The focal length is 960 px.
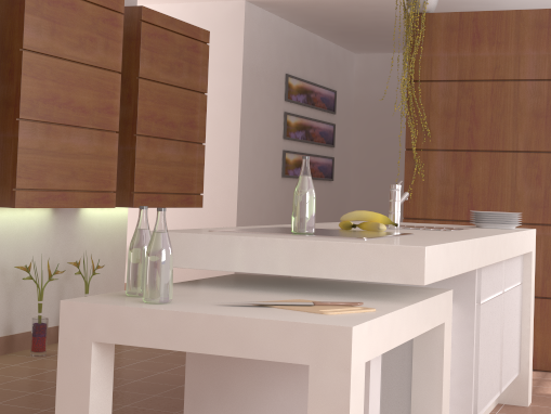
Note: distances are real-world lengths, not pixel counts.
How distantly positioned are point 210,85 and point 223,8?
651 mm

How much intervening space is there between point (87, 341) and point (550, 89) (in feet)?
12.1

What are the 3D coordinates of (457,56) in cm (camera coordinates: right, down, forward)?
(105, -86, 547)

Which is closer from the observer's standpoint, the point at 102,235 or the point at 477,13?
the point at 477,13

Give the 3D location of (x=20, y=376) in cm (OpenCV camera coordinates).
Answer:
(-122, 81, 465)

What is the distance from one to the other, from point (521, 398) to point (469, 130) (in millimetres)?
1673

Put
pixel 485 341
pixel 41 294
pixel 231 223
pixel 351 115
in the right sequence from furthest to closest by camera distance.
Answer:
pixel 351 115 > pixel 231 223 > pixel 41 294 > pixel 485 341

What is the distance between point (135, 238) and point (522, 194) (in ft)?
11.0

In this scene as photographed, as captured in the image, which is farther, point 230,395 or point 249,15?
point 249,15

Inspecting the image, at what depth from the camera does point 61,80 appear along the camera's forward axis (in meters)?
4.94

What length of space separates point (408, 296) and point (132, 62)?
3.39 metres

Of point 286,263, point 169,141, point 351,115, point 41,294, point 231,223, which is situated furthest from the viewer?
point 351,115

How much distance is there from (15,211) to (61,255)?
1.67ft

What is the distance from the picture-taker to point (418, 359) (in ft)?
9.56

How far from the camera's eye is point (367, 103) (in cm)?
1058

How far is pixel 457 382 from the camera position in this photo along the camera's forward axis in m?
3.45

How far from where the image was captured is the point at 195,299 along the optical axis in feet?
8.03

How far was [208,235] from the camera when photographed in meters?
2.71

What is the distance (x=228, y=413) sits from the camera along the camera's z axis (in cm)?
268

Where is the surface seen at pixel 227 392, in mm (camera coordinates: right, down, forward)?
(-131, 511, 2685)

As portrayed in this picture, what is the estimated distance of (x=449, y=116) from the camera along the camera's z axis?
549 centimetres

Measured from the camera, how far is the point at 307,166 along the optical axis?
284 cm

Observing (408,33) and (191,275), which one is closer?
(408,33)
